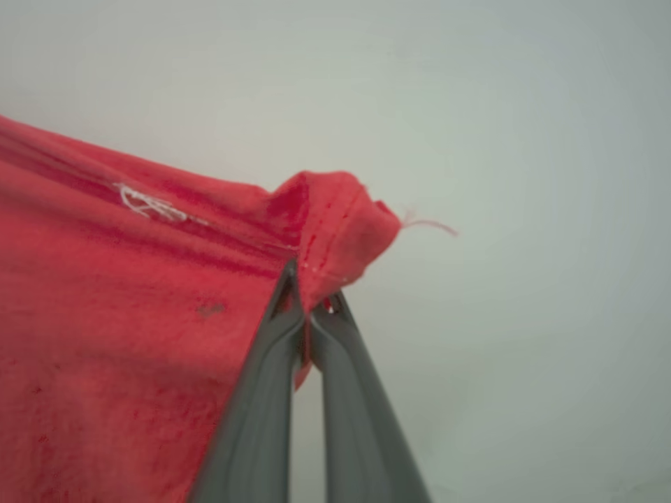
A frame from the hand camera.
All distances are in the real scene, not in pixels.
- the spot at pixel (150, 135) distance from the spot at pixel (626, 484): 19.7 inches
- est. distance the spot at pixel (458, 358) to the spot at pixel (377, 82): 8.3 inches
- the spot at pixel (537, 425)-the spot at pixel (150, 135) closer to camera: The spot at pixel (150, 135)
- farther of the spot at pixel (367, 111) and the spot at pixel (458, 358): The spot at pixel (458, 358)
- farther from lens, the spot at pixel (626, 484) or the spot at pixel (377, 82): The spot at pixel (626, 484)
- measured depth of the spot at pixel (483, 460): 12.2 inches
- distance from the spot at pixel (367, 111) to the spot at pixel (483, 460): 12.2 inches
